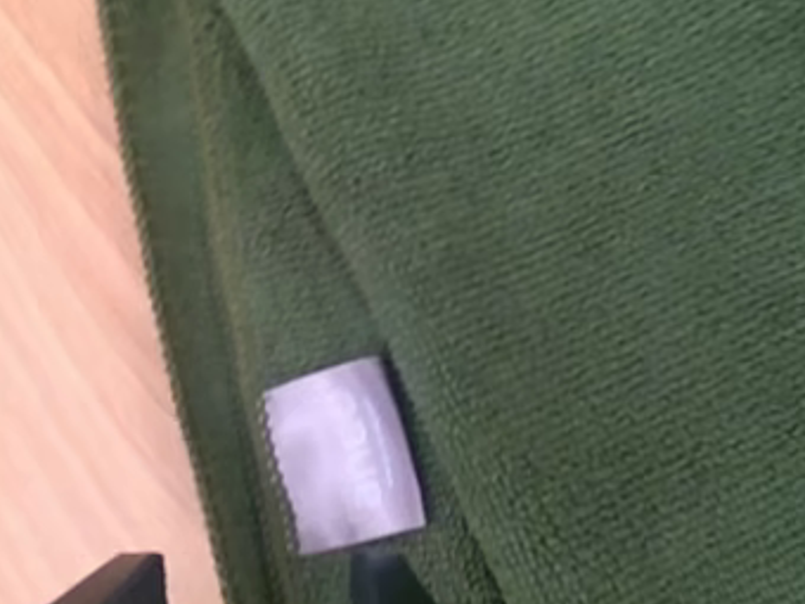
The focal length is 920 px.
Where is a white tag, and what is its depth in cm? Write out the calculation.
Position in the image: (342, 458)
Opposite edges: (280, 475), (410, 438)
Apparent size = √((410 - 280)² + (475 - 438)²) = 135 px
Actual size ≈ 2.4 cm
Distance from the camera = focal length × actual size / apparent size = 920 × 2.4 / 135 = 16.4 cm
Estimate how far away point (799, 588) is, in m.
0.150
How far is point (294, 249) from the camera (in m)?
0.168
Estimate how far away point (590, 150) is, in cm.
16.6
